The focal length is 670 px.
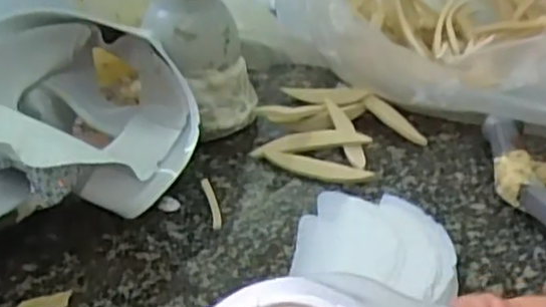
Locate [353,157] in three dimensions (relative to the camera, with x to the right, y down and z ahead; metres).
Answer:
(0.058, 0.003, 0.475)

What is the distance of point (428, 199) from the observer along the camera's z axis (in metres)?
0.436

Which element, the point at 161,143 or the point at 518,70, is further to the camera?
the point at 518,70

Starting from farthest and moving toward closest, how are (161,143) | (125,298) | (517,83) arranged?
(517,83) → (161,143) → (125,298)

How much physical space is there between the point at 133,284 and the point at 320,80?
260 millimetres

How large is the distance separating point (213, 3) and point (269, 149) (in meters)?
0.107

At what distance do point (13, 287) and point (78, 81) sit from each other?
147 mm

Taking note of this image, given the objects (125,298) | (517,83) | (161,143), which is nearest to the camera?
(125,298)

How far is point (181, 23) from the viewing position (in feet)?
1.497

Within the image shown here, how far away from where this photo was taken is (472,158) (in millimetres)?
471

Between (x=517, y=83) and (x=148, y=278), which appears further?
(x=517, y=83)

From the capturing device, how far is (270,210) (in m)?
0.432

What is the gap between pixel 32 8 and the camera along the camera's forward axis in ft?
1.334

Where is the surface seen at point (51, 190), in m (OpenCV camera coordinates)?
(-0.121, 0.020, 0.379)

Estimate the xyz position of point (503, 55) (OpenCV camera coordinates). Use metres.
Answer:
(0.167, -0.071, 0.480)

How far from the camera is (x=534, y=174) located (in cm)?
41.9

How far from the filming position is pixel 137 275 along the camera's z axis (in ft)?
1.271

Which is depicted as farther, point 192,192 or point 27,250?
point 192,192

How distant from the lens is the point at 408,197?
43.7 centimetres

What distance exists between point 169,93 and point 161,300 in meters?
0.139

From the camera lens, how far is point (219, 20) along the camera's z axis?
46.8cm

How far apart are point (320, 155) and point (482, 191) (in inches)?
4.52

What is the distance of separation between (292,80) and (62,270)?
258mm
